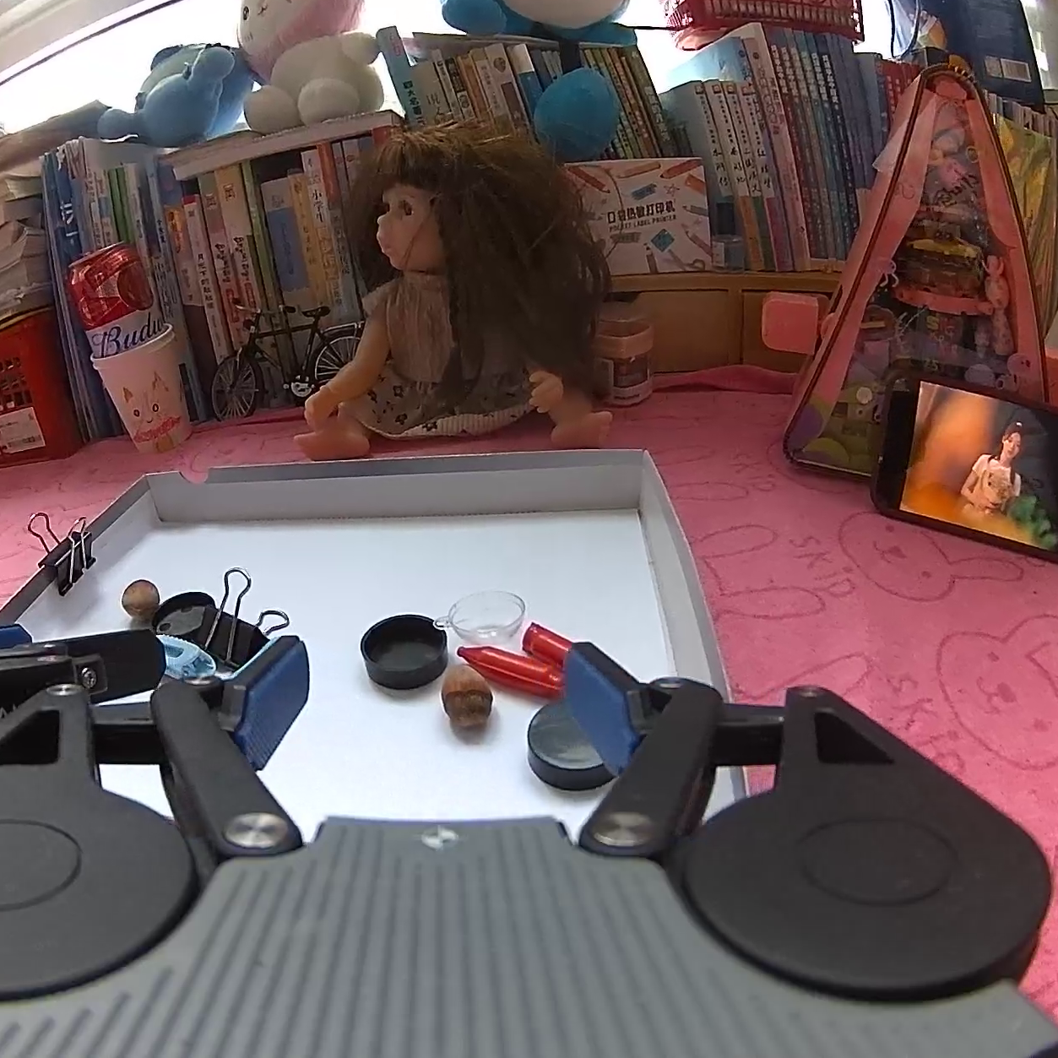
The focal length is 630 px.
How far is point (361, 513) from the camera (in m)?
0.350
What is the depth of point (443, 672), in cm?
23.6
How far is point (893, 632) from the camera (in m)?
0.211
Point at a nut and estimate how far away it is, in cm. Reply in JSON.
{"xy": [468, 704], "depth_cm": 20.4}
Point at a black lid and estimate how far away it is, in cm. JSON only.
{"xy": [566, 748], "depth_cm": 18.4}
